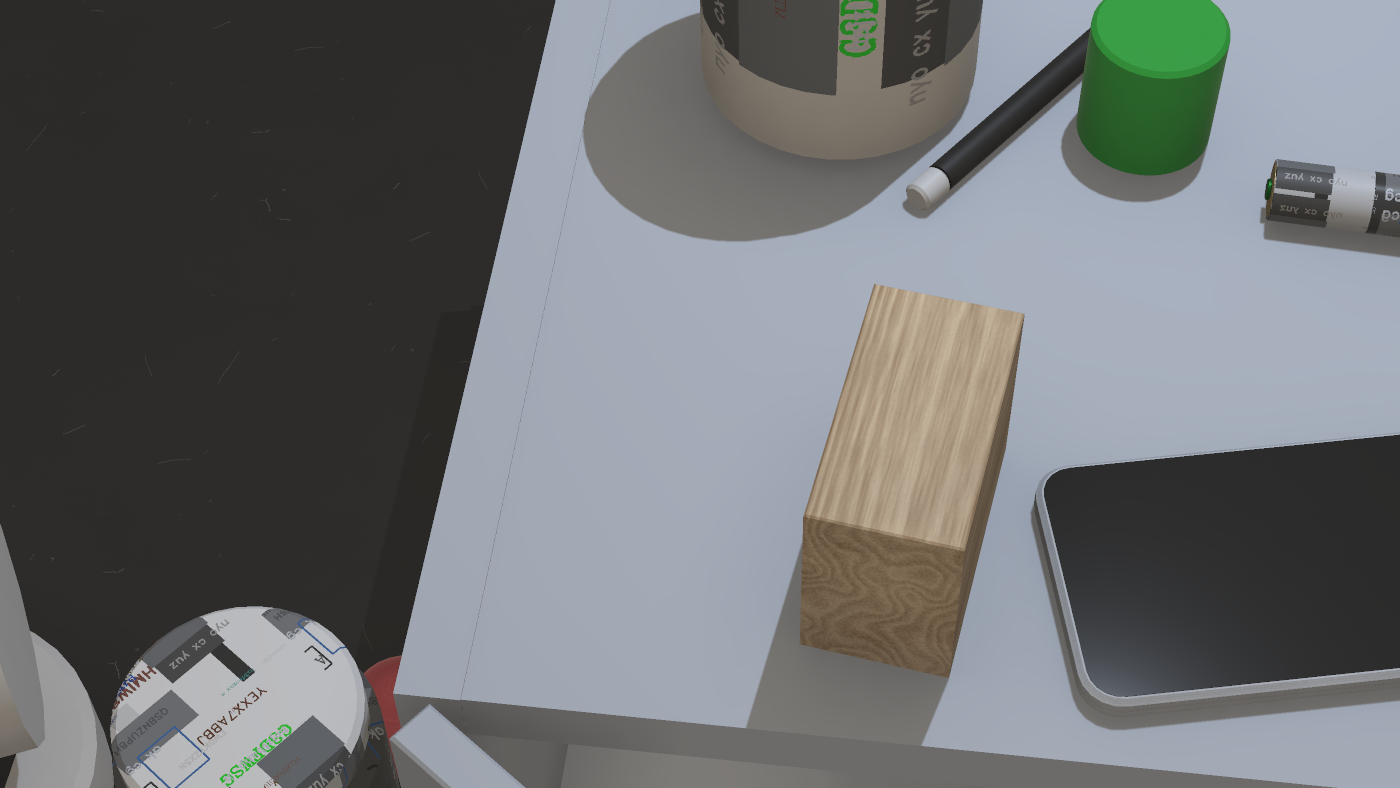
**Question:** How far is the block located at [908, 480] from where the picture was taken?
**Answer:** 580 millimeters

**Question:** camera to the pen located at [999, 126] distance pls
**Answer:** 722 millimeters

**Question:** Compute the depth of the cylinder located at [1152, 83] in camera coordinates.
**Answer:** 688 millimeters

**Question:** Now determine: the surface at [830, 779] or the surface at [748, 426], which is farther from the camera?
**Answer:** The surface at [830, 779]

**Question:** I need to know if the battery located at [1334, 198] is closer than 2000 millimeters to the camera. (Y/N)
**Answer:** Y

**Question:** how far away is the surface at [282, 778] from the camera in this shot
**Answer:** 675 millimeters

**Question:** So how far away from us is the surface at [7, 680] in this picture?
**Answer:** 718 millimeters

